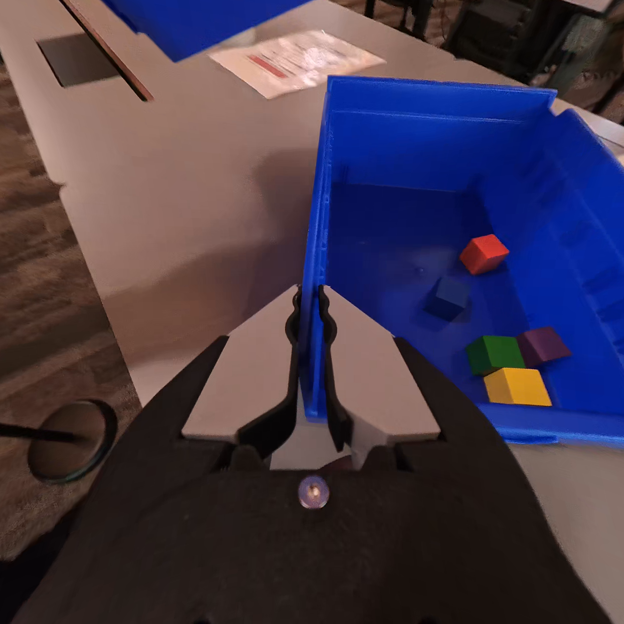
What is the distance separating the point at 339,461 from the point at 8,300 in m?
1.58

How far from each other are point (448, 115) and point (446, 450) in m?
0.33

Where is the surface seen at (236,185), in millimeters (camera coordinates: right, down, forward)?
(-93, -156, 324)

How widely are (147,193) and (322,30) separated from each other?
0.62 meters

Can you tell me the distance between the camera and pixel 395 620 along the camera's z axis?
0.04m

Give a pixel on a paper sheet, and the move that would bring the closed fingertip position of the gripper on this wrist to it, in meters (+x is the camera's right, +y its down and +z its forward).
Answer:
(297, 60), offset (-0.029, -0.476, 0.359)

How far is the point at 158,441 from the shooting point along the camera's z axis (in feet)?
0.20

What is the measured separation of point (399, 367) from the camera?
8.3 centimetres

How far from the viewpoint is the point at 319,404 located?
0.14 m

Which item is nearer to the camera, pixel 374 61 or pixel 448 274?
pixel 448 274

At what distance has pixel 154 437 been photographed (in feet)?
0.21

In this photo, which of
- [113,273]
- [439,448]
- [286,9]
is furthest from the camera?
[113,273]

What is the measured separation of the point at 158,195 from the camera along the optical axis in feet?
1.02

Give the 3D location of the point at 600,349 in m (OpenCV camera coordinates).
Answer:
(0.200, 0.026, 0.182)

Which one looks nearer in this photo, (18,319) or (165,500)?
(165,500)

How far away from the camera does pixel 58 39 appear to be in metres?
0.54

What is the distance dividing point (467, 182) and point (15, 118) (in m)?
2.91

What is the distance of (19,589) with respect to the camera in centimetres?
20.9
